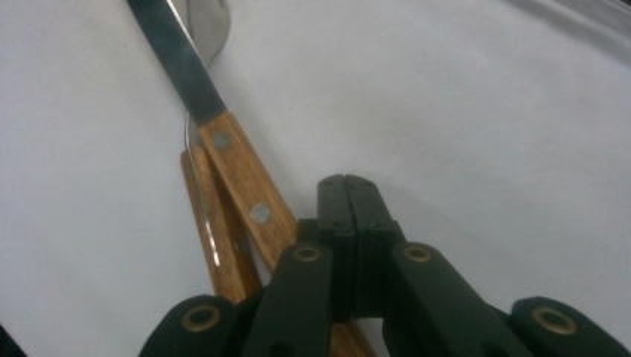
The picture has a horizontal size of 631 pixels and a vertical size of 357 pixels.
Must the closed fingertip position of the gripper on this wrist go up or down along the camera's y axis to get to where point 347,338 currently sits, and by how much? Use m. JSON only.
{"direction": "down", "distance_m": 0.033}

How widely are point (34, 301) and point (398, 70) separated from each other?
0.157 meters

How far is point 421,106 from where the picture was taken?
0.123m

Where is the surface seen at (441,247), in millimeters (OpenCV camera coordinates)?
(42, 23, 108)

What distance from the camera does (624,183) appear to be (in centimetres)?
11.0

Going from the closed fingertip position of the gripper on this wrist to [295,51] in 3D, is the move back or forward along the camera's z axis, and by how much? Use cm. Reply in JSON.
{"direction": "forward", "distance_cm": 2.1}

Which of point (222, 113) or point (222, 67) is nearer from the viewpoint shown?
point (222, 113)

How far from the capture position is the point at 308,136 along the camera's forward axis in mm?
123

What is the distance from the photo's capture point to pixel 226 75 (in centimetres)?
13.2

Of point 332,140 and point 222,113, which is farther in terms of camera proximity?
point 332,140

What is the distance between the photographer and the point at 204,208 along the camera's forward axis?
0.090 m

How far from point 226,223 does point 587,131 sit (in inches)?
5.07

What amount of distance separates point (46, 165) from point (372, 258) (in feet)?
0.432

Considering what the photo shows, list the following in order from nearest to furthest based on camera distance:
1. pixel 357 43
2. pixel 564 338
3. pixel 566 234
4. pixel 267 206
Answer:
pixel 564 338
pixel 267 206
pixel 566 234
pixel 357 43

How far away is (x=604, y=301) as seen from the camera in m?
0.100

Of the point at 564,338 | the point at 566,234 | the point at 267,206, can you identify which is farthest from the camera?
the point at 566,234

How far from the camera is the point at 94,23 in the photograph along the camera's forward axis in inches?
5.68

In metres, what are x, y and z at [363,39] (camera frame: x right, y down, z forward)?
(0.020, -0.057, 0.133)

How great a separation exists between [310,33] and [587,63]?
0.108 meters

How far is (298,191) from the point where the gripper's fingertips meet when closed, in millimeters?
16

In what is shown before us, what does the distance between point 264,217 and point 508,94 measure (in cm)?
10.3

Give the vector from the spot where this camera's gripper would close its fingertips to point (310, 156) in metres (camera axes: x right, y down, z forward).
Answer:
(-0.011, -0.015, 0.008)

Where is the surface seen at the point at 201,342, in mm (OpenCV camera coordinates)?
(-17, 25, 49)

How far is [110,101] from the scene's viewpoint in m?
0.133

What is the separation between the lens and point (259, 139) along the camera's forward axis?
0.124 meters

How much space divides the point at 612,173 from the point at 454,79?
0.063 metres

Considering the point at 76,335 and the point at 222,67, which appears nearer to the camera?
the point at 76,335
